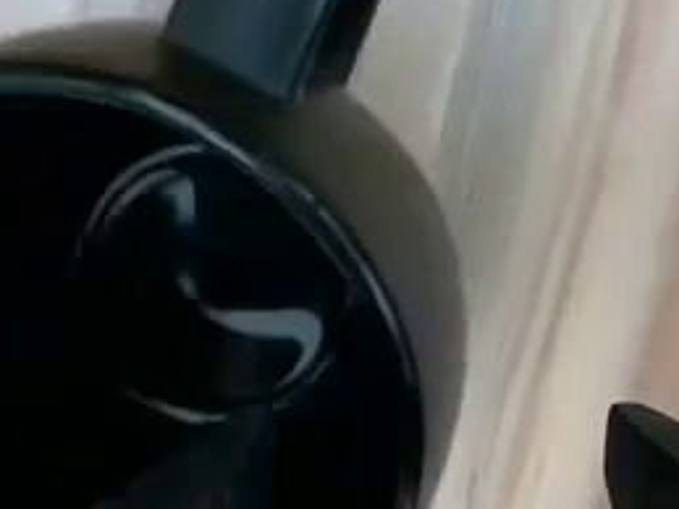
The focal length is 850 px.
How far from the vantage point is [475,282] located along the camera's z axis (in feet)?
0.756

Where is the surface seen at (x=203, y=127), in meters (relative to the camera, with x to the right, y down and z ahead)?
(-0.019, -0.018, 0.124)

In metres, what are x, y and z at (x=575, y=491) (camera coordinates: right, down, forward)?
(0.066, 0.066, 0.232)

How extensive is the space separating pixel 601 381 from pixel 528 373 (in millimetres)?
20

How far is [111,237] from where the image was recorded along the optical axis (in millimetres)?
187

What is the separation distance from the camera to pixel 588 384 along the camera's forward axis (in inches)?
9.00

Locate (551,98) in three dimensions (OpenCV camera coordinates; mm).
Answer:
(55, -40, 221)

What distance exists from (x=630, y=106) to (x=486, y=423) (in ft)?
0.306

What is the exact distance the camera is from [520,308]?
0.754 ft

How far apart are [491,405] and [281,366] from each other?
0.234ft

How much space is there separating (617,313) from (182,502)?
0.175m

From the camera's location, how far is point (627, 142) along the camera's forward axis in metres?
0.221

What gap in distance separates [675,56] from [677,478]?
0.523 feet

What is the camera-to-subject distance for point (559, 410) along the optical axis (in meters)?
0.231

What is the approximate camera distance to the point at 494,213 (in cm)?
22.8

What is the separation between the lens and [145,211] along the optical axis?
0.187 m

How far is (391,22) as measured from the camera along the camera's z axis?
221 mm

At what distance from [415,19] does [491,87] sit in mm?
26
